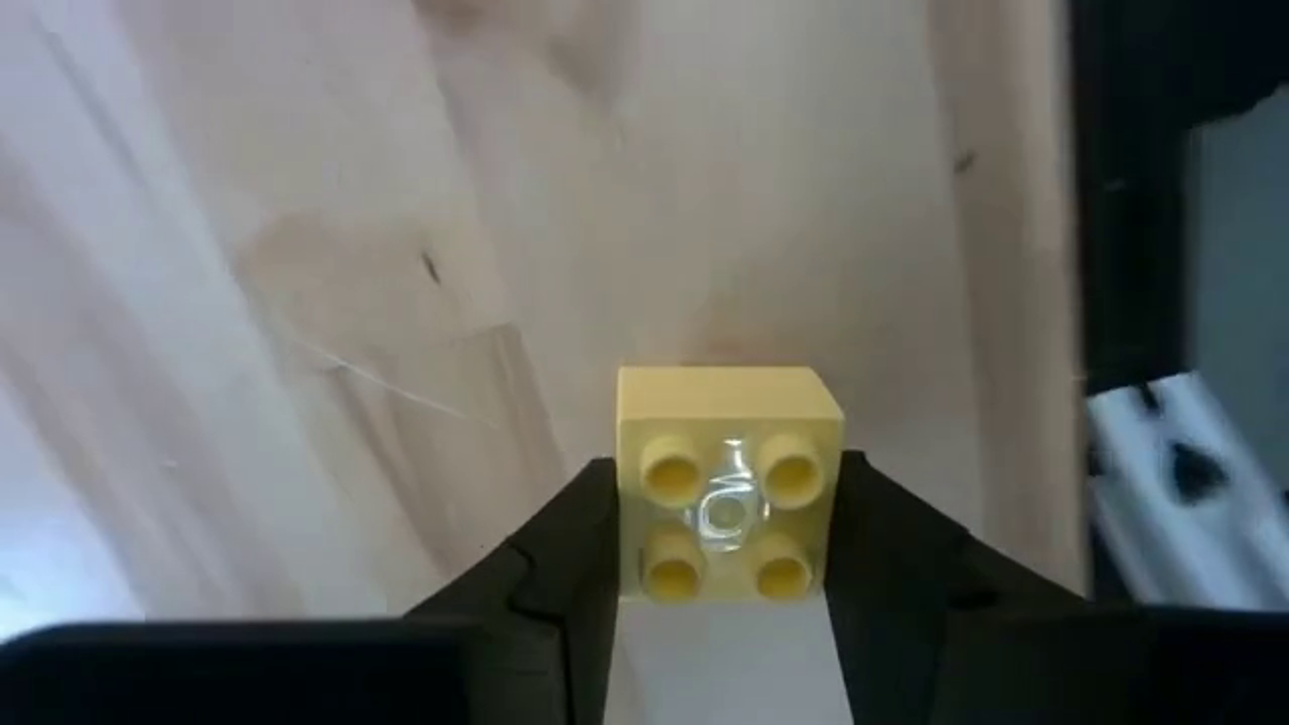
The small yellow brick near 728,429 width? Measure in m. Around 0.031 m across.
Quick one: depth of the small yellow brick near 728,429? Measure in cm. It's 9.3 cm away.
